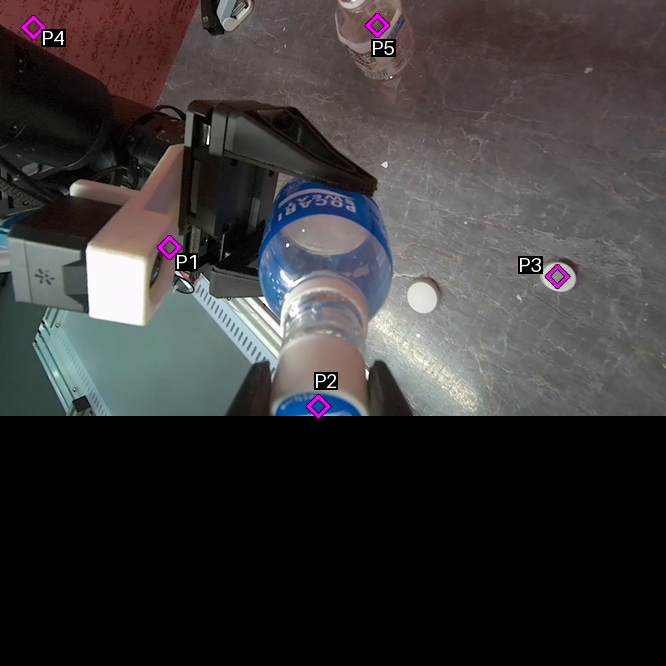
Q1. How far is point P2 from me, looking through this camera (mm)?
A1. 79

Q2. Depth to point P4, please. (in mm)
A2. 487

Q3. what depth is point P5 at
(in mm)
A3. 275

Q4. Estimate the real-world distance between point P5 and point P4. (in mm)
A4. 586

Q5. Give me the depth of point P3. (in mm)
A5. 353

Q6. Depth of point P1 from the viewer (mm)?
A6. 124

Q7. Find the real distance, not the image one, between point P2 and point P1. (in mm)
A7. 83

